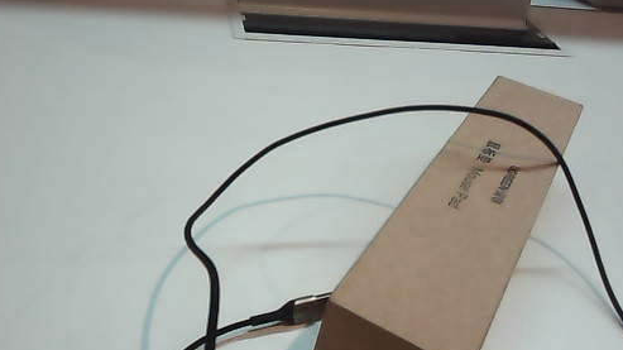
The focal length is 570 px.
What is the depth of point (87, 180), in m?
0.41
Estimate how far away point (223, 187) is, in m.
0.41
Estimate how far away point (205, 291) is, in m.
0.34
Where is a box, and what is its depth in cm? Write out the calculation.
Position in the image: (410, 315)
Endpoints: (376, 237), (496, 307)
Apparent span = sqrt((496 - 376)^2 + (307 - 237)^2) = 139 px
Actual span: about 6.4 cm
Distance from the camera = focal length * actual span / apparent span = 570 * 6.4 / 139 = 26.2 cm
